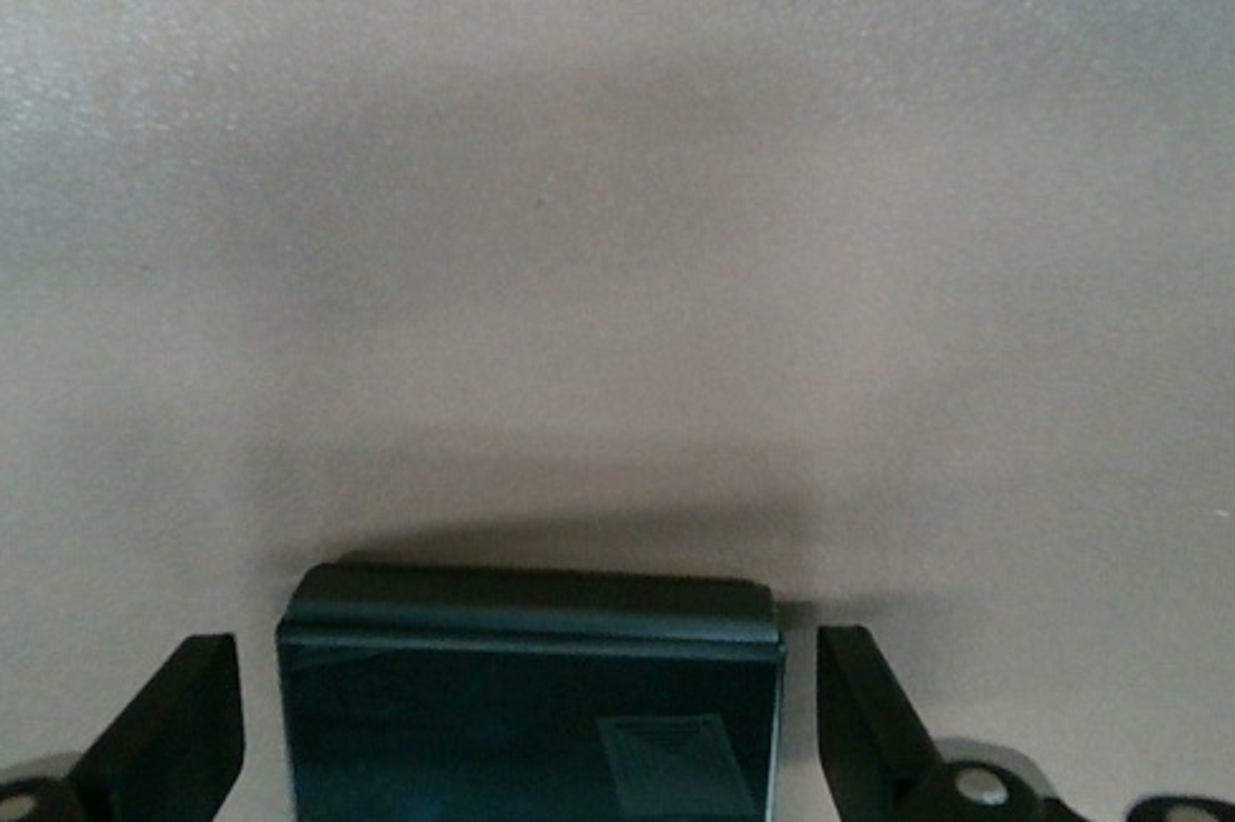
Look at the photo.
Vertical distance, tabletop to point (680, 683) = 1.6 centimeters.
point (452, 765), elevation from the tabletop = 1.7 centimeters.
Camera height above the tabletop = 13.3 centimeters.
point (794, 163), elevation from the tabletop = 0.0 centimeters.
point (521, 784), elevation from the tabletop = 1.7 centimeters.
